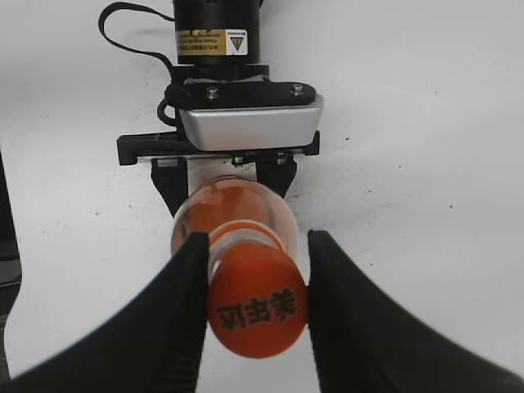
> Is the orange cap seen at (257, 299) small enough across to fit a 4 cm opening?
yep
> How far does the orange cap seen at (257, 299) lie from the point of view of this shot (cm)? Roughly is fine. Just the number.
10
